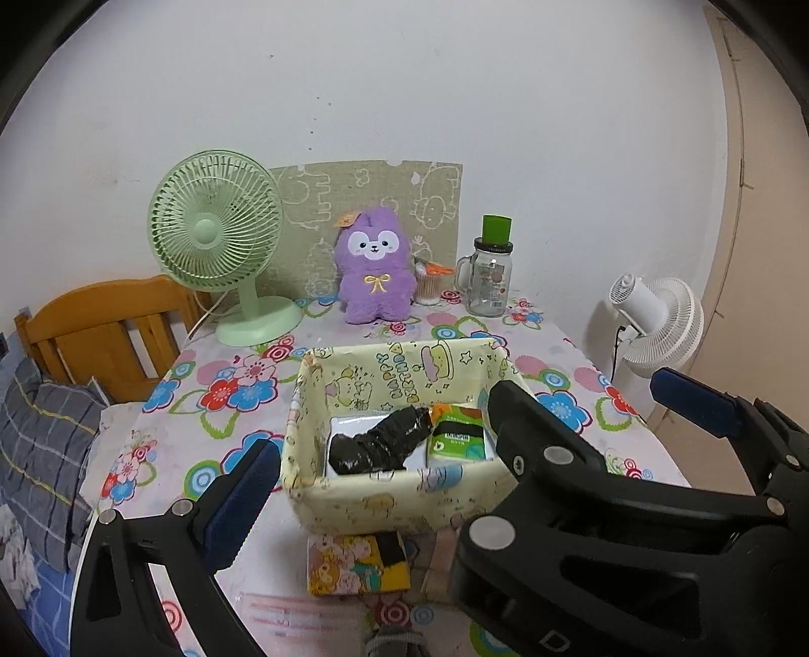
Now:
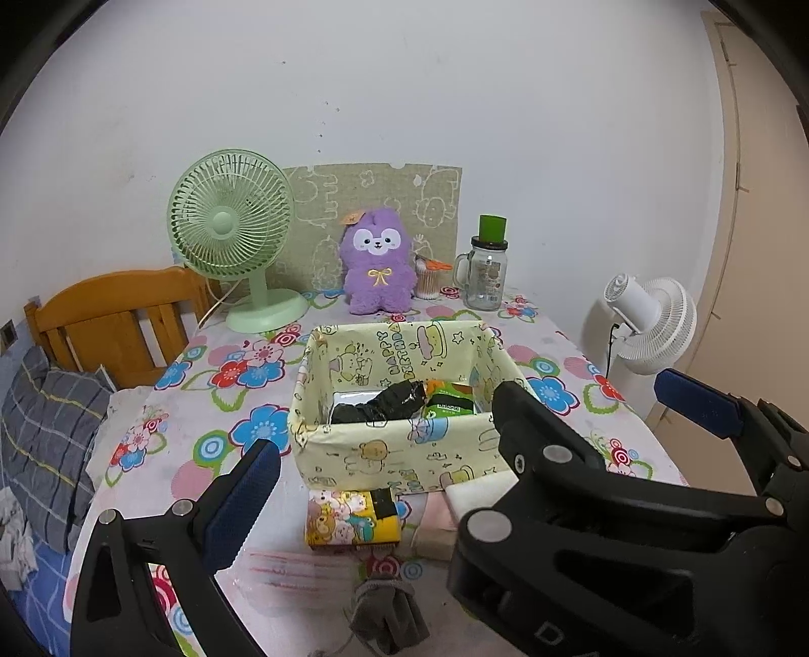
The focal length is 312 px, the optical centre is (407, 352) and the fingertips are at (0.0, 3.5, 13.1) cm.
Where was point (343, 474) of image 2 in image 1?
[345, 522]
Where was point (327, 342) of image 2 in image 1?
[321, 366]
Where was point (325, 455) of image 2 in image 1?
[325, 507]
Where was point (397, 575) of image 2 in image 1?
[407, 622]
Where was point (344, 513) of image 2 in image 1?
[348, 561]
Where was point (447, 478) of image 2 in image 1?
[458, 518]
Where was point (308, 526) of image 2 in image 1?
[311, 576]
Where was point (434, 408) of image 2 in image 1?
[441, 437]
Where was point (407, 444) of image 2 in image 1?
[416, 494]
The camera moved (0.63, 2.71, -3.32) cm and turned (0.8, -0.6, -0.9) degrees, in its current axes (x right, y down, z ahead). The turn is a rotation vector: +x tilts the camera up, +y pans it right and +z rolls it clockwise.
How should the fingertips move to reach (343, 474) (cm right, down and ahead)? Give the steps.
In image 1: (345, 522)
Lens distortion: too large to triangulate
Estimated depth ≈ 22.5 cm
Right of the camera ≈ -5.0 cm
Down from the camera ≈ 9.4 cm
From the fingertips = (right, down, depth) - fingertips = (-5.0, 9.4, 22.5) - (0.0, 3.5, 13.1) = (-5.0, 5.9, 9.4) cm
Would the fingertips close on that exact spot? no
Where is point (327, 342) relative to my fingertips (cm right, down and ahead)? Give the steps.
In image 1: (321, 366)
Lens distortion: small
Without the rotation = (321, 366) rotated by (-0.8, 0.6, 0.9) degrees = (324, 369)
Shift in y = 369 - 342 = 27 px
Pixels from centre = 369 - 352 = 17 px
Depth = (focal length * move down - pixels from centre * move ahead) / shift = (312 * 2.71 - 17 * (-3.32)) / 27 = (845.52 - (-56.44)) / 27 = 901.96 / 27 = 33.4 cm
Right of the camera ≈ -8.8 cm
Down from the camera ≈ -1.2 cm
From the fingertips = (right, down, depth) - fingertips = (-8.8, -1.2, 33.4) - (0.0, 3.5, 13.1) = (-8.8, -4.7, 20.3) cm
Would the fingertips close on that exact spot? no
